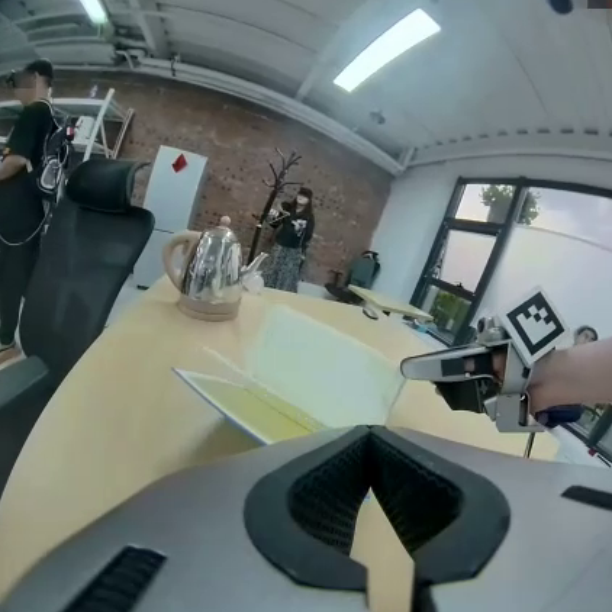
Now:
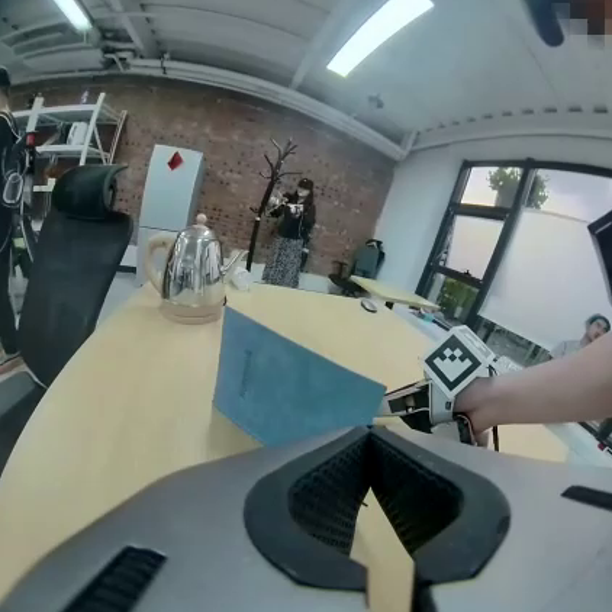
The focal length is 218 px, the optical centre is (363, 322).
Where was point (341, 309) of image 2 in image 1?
[347, 314]
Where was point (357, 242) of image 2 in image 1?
[353, 253]
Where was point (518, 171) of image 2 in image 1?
[510, 188]
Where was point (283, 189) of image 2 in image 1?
[283, 198]
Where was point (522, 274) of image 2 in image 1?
[513, 287]
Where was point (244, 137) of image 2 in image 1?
[247, 144]
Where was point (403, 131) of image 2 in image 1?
[402, 147]
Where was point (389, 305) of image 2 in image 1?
[386, 313]
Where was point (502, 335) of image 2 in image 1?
hidden
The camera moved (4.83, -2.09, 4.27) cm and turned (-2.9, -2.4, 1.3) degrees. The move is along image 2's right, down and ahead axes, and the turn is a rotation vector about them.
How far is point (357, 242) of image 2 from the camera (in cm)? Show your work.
Match in image 1: (353, 253)
Lens distortion: small
Corrected for the turn = (353, 253) rotated by (2.9, 2.4, -1.3) degrees = (360, 241)
Parallax in x = 360 − 357 = 3 px, too small to triangulate
Depth ≈ 339.5 cm
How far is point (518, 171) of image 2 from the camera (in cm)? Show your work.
Match in image 1: (510, 188)
Lens distortion: too large to triangulate
Depth ≈ 187.8 cm
